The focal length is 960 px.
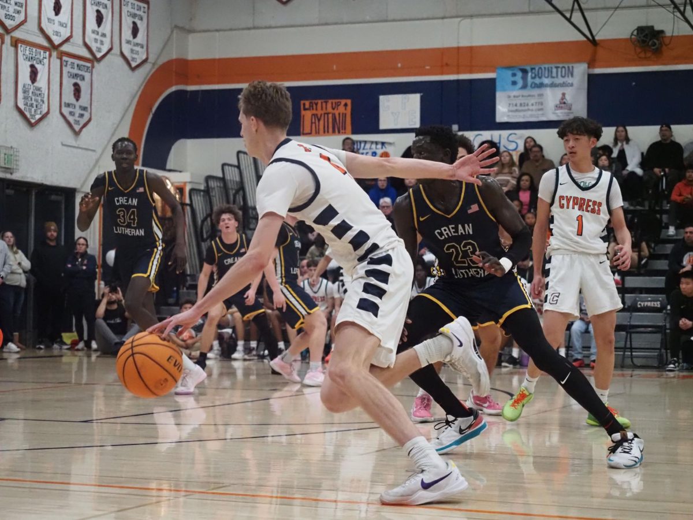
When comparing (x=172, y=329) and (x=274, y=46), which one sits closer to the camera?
(x=172, y=329)

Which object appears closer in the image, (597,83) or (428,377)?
(428,377)

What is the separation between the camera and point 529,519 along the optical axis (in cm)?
366

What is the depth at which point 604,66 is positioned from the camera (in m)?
19.1

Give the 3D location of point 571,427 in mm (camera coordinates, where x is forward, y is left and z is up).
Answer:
(6672, -1566, -1168)

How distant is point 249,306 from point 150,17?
11.6m

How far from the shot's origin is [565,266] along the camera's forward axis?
6.74 meters

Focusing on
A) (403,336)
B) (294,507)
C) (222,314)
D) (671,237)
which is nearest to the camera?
(294,507)

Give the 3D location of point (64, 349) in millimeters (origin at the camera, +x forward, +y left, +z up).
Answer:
(17031, 5004, -1586)

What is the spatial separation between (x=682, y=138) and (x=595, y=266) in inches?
516

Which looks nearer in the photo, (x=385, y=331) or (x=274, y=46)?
(x=385, y=331)

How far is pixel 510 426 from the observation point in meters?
6.72

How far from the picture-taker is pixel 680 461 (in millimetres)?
5195

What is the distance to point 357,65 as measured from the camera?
817 inches

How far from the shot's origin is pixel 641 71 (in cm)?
1892

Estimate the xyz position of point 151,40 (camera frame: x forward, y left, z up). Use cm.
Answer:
(2067, 422, 474)

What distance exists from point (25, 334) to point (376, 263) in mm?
14671

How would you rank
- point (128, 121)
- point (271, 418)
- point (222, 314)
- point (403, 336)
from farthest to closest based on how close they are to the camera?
point (128, 121) → point (222, 314) → point (271, 418) → point (403, 336)

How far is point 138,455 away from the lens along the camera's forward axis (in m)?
5.22

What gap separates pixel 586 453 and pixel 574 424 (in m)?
1.39

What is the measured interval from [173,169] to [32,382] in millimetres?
11974

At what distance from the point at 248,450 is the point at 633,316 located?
10383 millimetres

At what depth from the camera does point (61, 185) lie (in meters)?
18.4
